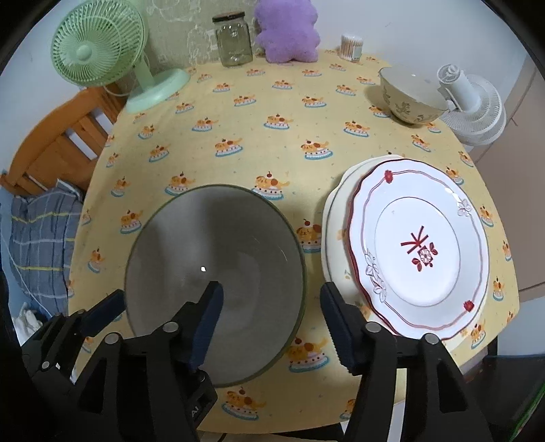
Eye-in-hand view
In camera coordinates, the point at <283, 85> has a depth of 12.4in.
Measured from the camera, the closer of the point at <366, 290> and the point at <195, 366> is the point at <195, 366>.
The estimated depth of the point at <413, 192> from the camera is 7.2in.
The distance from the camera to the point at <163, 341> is 2.6in.
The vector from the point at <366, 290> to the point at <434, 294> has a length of 3.6in.
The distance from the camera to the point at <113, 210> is 9.6in.
